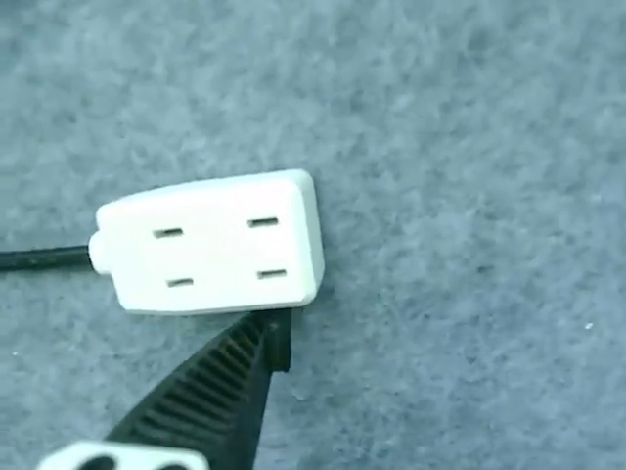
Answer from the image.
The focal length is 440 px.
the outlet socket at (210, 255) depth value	98 millimetres.
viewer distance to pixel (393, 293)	120 millimetres.
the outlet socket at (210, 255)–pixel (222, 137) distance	31 millimetres.
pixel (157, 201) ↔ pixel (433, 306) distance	75 millimetres.
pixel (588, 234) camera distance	113 millimetres.
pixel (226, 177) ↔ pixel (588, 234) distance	93 millimetres.
